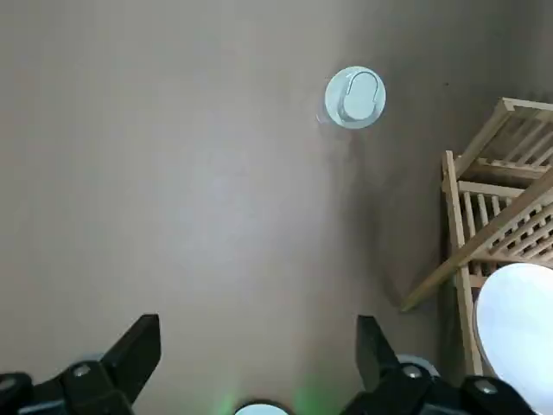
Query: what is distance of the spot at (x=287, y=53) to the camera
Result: 53.6 cm.
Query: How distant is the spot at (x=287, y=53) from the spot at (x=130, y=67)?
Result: 26.2 cm.
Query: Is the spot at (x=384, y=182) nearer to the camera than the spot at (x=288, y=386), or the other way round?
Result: The spot at (x=384, y=182).
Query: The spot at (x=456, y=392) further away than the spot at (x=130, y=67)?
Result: Nope.
